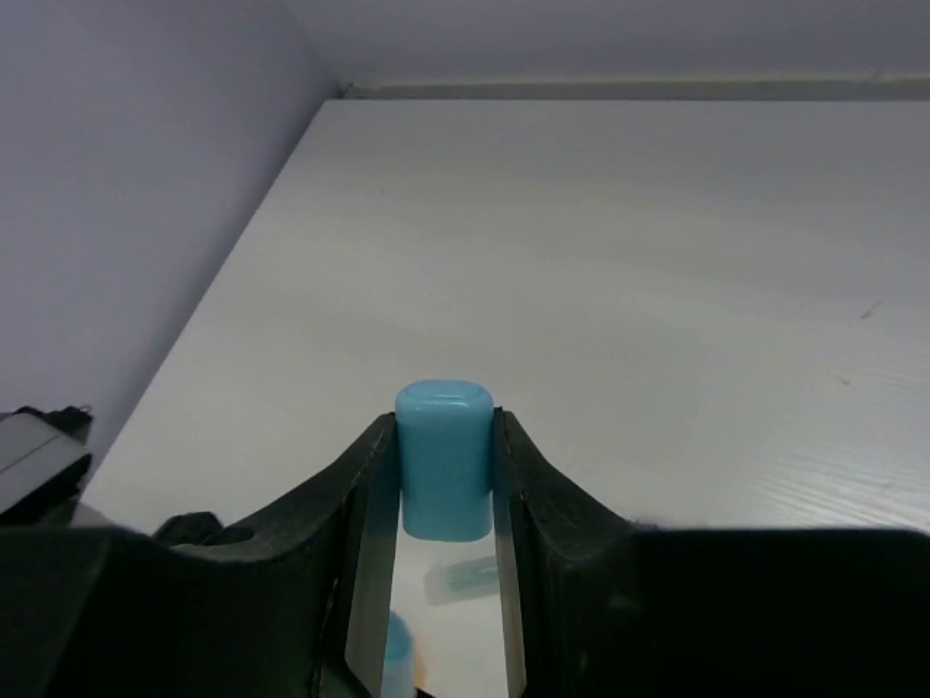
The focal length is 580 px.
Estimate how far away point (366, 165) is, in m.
0.66
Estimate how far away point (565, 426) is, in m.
0.43
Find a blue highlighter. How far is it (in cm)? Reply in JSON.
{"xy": [443, 415], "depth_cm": 12.9}
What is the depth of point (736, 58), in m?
0.51
